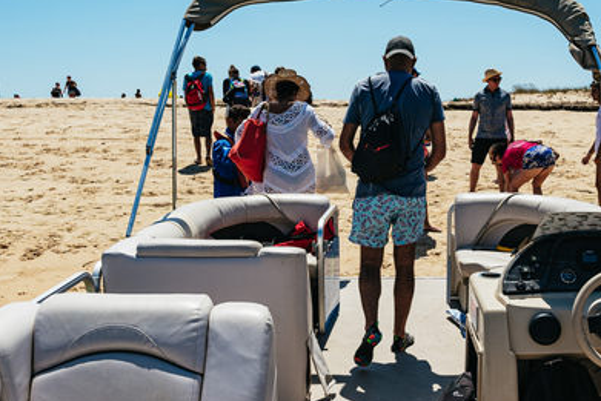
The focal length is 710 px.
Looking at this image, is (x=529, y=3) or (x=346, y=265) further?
(x=346, y=265)

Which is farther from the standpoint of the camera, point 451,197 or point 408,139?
point 451,197

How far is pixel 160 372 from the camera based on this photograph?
8.55 feet

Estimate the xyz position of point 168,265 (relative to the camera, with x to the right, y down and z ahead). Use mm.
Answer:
(-666, 333, 3736)

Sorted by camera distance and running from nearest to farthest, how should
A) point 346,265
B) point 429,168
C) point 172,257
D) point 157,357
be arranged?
point 157,357 < point 172,257 < point 429,168 < point 346,265

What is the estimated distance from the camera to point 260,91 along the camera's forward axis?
8.88 m

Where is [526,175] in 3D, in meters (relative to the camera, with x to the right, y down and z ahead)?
(2.43, -0.27, 7.44)

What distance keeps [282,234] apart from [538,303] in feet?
9.80

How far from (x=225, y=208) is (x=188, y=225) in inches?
27.5

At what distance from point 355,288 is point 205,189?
6.07 metres

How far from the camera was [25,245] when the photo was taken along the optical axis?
9260 millimetres

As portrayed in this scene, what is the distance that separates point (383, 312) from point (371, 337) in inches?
52.4

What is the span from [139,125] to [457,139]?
8.51 meters

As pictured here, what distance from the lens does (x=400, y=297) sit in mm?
4539

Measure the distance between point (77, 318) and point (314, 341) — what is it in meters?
1.79

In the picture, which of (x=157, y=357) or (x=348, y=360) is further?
(x=348, y=360)

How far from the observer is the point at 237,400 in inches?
98.4

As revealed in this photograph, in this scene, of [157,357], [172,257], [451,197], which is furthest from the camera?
[451,197]

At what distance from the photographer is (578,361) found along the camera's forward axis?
2.96 meters

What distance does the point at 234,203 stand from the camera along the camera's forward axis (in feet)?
17.6

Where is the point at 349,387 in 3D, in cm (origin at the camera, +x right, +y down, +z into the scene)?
(30, 113, 427)

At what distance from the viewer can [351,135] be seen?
175 inches

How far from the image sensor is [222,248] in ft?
12.3
